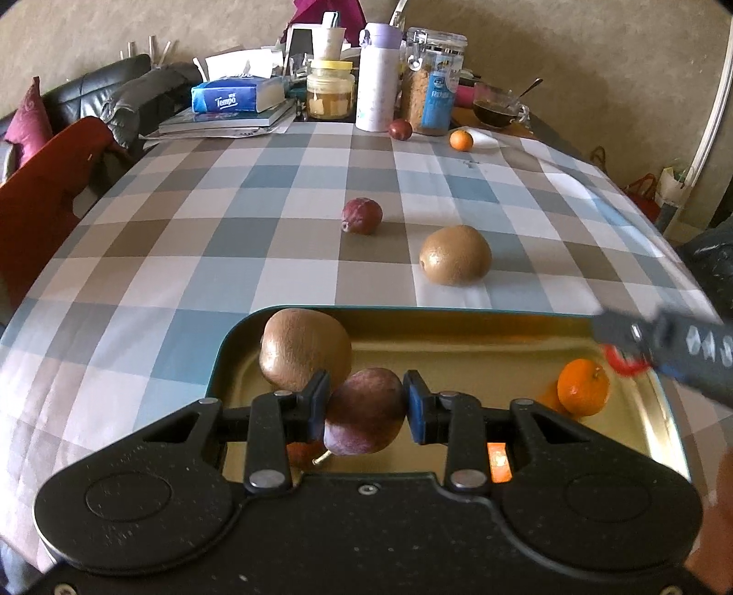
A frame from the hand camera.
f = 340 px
<question>Please report the distance between the lens and the spot at pixel x=427, y=402. I need it in mm. Format: JSON</question>
<answer>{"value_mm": 105}</answer>
<question>Estimate the distance from the camera to the tray at x=504, y=323. I need it in mm. Format: JSON</question>
<answer>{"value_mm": 227}</answer>
<question>Given the spot at pixel x=352, y=330 and the kiwi at x=305, y=350, return the one farther from the camera. Format: JSON</question>
<answer>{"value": "spot at pixel x=352, y=330"}</answer>
<question>Quick check: how far is the purple fruit at x=364, y=412 from the tray at x=504, y=323 (mm)? Format: JSON</question>
<answer>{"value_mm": 147}</answer>
<question>Guess how far the purple fruit at x=364, y=412 is from the lens. I need it in mm. Format: JSON</question>
<answer>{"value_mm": 119}</answer>
<question>In terms of distance to the camera, which is greater: the spot at pixel x=340, y=90 or the spot at pixel x=320, y=451? Format: JSON</question>
<answer>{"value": "spot at pixel x=340, y=90"}</answer>
